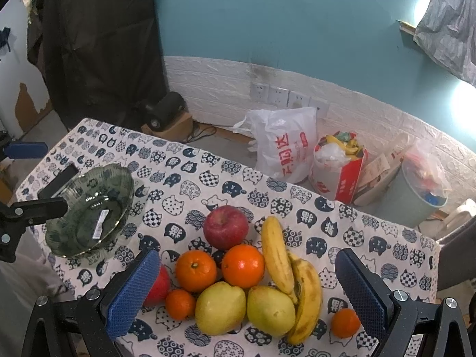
Ignoring the half of the frame that the part of the shiny bowl @ (98, 197) is in, which half remains to look at, left or right?
Answer:
right
If the camera turned away from the shiny bowl @ (98, 197) by mistake, from which edge of the view would the shiny bowl @ (98, 197) leave, right or left?
Answer:
left
